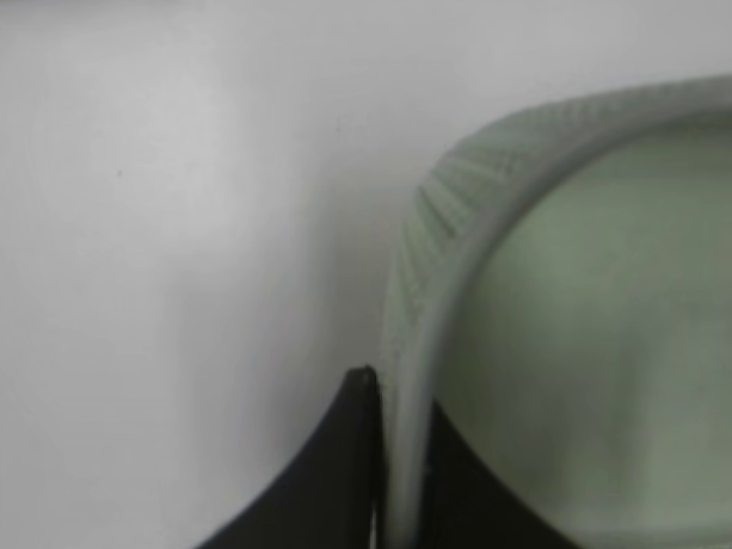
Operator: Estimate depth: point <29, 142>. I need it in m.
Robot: ~0.200 m
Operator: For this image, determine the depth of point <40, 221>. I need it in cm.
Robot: ~20.5 cm
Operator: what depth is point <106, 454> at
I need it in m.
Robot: ~0.226 m
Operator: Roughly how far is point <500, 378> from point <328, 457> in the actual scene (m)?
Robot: ~0.097 m
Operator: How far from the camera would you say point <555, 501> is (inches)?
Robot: ~7.3 in
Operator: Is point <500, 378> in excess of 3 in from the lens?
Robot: yes
